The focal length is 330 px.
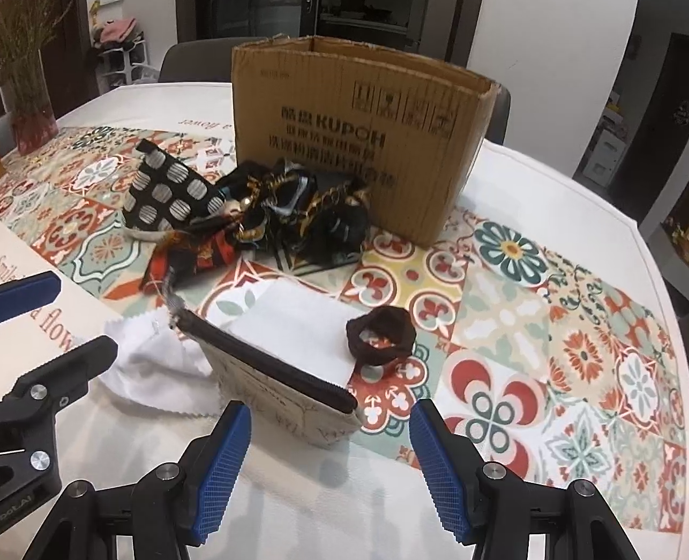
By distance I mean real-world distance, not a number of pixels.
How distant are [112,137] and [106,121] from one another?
0.154 meters

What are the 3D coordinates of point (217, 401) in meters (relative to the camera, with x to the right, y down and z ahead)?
(-0.079, 0.074, 0.185)

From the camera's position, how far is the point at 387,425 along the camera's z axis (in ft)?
0.619

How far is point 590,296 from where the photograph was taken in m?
0.300

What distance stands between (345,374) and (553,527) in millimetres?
161

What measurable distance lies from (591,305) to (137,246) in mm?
472

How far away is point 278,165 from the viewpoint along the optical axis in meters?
0.287

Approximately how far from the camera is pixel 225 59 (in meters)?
0.678

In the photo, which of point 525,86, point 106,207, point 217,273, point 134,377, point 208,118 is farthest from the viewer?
point 525,86

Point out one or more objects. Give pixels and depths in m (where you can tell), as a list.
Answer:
- tiled pattern runner [566, 326]: 0.264 m
- zip pouch [282, 390]: 0.134 m
- scrunchie [381, 342]

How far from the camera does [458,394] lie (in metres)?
0.207

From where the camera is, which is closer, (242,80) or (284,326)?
(284,326)

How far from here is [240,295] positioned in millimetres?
244

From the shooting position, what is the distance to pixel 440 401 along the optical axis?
20.3 cm

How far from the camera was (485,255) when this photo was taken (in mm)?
310

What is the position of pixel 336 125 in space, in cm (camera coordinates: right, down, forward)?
(-0.5, -13.0, 25.7)

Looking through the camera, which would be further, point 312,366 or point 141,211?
point 141,211

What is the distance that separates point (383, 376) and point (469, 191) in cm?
29.0
